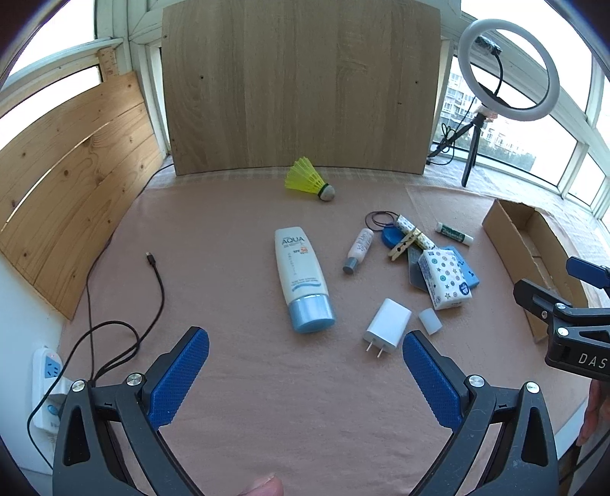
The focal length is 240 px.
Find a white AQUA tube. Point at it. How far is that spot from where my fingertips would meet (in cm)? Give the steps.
Where the fingertips would meet: at (306, 321), depth ~ 13.1 cm
White AQUA tube: at (304, 285), depth ~ 24.3 cm
Forward = object depth - fingertip depth = 24.3 - 13.1 = 11.2 cm
Right of the fingertips ~ -0.2 cm
Down from the fingertips ~ -0.9 cm
Straight-line distance = sqrt(forward**2 + right**2 + down**2) = sqrt(11.2**2 + (-0.2)**2 + (-0.9)**2) = 11.2 cm
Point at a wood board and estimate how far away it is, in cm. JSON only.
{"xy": [265, 83], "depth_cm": 33.5}
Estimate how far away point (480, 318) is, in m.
0.243
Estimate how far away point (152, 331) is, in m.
0.228
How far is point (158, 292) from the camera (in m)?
0.263
